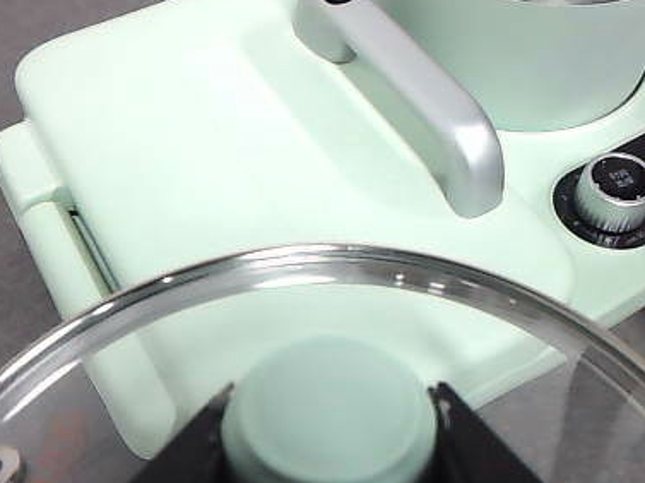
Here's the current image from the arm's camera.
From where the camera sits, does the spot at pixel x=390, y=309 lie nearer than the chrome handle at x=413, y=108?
Yep.
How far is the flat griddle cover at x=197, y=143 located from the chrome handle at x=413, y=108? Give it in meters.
0.10
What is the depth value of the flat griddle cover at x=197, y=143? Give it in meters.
0.35
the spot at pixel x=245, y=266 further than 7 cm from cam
Yep.
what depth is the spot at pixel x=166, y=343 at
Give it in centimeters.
18
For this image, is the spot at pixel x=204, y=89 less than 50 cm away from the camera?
Yep.
